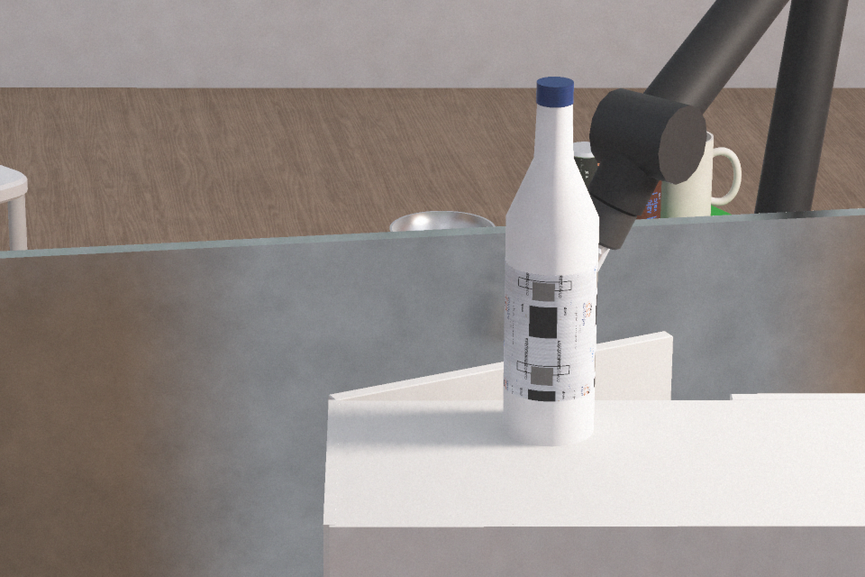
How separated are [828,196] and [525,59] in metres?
0.976

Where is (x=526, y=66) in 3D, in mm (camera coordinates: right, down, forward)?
(216, -509, 6766)

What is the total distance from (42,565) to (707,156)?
3.716 ft

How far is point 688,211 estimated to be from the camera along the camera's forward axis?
3.684 m

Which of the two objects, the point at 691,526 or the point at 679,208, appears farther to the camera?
the point at 679,208

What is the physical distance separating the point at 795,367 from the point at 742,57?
32.9 centimetres

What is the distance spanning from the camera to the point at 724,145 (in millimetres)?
6386

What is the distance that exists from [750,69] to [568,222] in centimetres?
447.5

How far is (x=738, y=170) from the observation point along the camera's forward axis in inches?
145.49

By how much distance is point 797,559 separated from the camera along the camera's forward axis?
2.301m

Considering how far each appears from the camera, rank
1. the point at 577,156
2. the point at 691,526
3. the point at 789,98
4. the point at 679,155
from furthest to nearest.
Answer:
the point at 577,156 → the point at 789,98 → the point at 679,155 → the point at 691,526

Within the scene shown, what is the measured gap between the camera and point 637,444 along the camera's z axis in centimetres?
243.6

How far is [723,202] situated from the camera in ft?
12.173

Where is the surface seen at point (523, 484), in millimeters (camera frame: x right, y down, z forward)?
(73, 157, 2361)

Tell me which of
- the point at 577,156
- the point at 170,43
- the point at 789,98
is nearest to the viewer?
the point at 789,98

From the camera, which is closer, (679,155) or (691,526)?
(691,526)

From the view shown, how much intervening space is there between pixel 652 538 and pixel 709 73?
674 mm

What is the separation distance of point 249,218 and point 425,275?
3.069 meters

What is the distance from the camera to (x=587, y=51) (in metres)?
6.756

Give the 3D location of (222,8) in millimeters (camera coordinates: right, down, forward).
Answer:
(-478, -635, 6707)

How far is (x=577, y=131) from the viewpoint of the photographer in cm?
647.7

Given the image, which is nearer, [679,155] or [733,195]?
[679,155]

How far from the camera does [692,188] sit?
3674 millimetres
